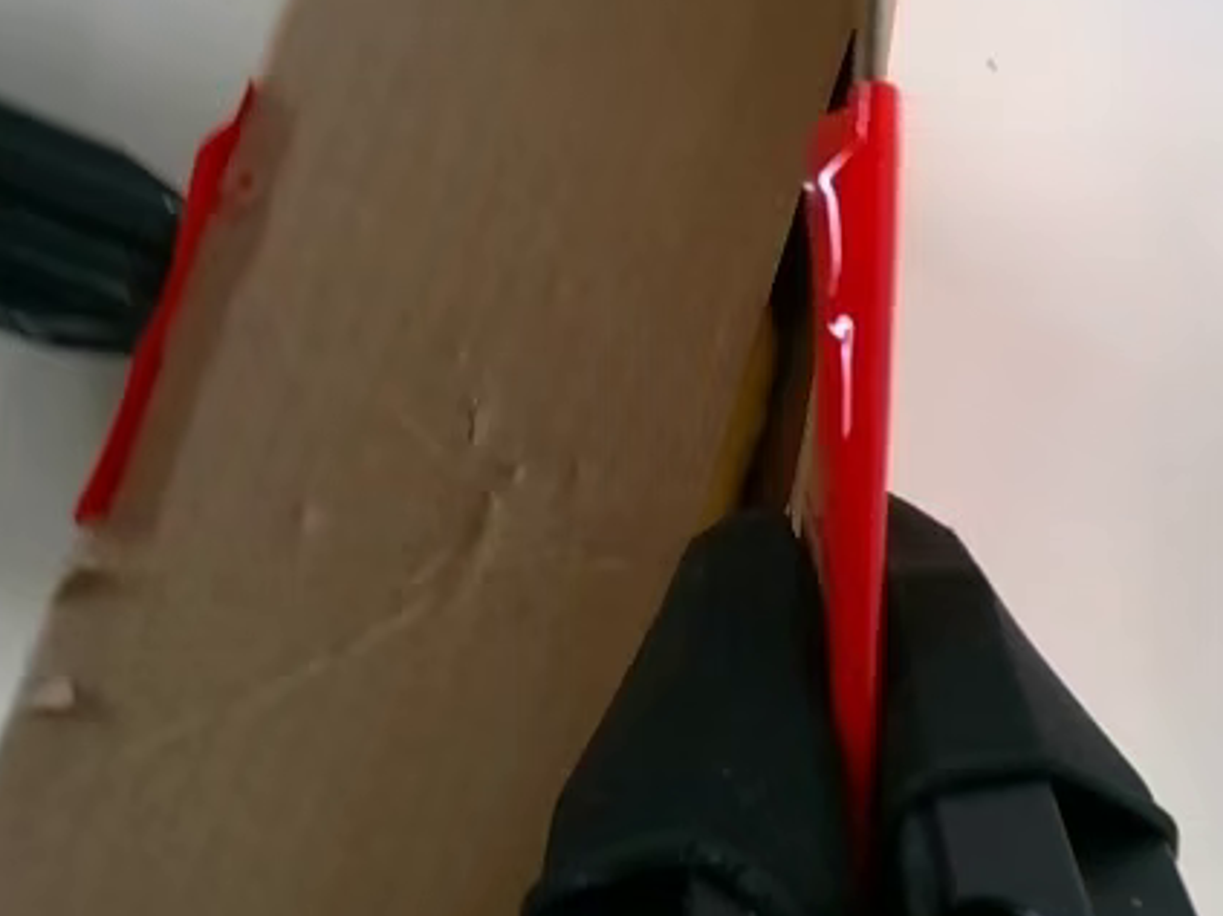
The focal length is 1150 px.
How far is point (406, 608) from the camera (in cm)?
11.1
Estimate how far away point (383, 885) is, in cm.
10.5
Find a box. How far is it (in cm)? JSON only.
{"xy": [345, 631], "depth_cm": 11.0}
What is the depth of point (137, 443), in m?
0.115
